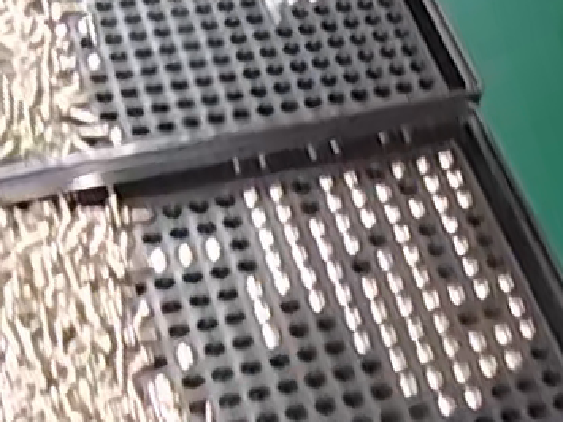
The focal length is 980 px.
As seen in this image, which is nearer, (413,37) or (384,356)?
(384,356)

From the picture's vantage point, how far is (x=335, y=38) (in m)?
0.252

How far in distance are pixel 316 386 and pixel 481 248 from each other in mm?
51

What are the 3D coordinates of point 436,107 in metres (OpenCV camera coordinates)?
(0.036, -0.023, 0.228)

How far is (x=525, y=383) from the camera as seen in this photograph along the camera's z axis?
198 mm

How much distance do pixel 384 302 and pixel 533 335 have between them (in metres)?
0.032

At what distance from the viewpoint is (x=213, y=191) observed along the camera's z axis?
221 mm

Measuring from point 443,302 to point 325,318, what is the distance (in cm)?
2.6

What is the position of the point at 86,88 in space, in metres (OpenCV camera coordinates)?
(-0.045, -0.028, 0.235)

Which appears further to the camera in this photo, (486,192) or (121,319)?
(486,192)

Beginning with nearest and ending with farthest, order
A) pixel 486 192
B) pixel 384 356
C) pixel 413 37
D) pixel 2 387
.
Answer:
1. pixel 2 387
2. pixel 384 356
3. pixel 486 192
4. pixel 413 37

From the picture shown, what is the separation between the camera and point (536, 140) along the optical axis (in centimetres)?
25.1

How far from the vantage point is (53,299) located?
0.193m

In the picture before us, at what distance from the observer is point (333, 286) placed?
0.684 ft

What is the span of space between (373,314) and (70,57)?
0.096 metres

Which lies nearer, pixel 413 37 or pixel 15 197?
pixel 15 197

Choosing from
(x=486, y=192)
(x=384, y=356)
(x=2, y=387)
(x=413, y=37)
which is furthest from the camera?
(x=413, y=37)

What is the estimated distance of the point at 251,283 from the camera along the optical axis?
20.8 cm

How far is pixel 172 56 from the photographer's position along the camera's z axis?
0.803 ft

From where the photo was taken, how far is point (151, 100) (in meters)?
0.236

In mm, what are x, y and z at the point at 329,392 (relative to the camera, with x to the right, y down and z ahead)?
(9, 36, 193)

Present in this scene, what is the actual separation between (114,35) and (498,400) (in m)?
0.127

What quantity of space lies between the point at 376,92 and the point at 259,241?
0.178 ft
